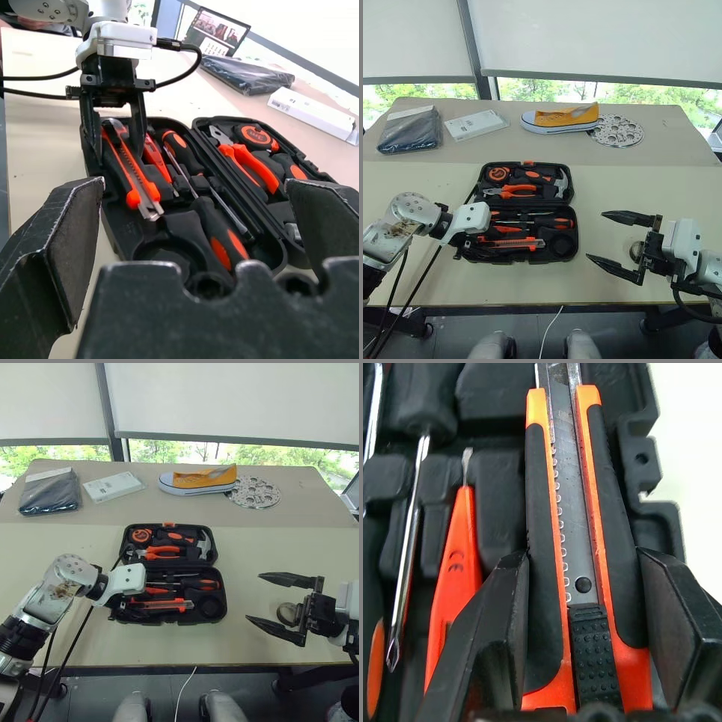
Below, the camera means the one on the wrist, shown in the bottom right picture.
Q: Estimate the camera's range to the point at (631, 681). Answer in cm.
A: around 8 cm
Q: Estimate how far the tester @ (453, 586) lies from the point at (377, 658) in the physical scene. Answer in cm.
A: around 4 cm
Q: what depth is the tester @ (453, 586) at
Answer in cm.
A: around 10 cm
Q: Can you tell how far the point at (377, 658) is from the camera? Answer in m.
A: around 0.10 m
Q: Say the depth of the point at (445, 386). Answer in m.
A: around 0.13 m
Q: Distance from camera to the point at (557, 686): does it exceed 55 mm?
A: yes
